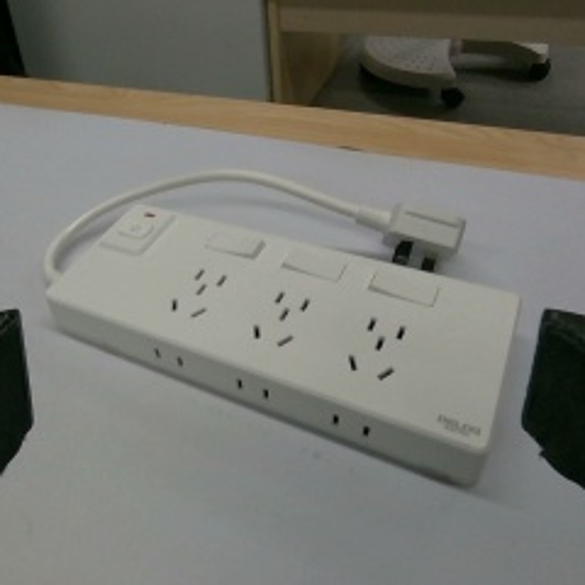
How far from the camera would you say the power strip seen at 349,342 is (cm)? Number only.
22.5
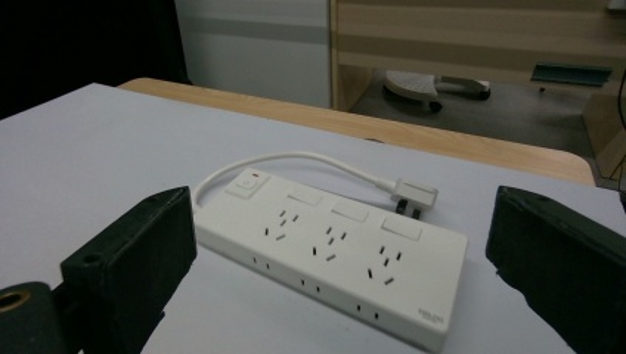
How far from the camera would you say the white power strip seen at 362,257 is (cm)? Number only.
23.4
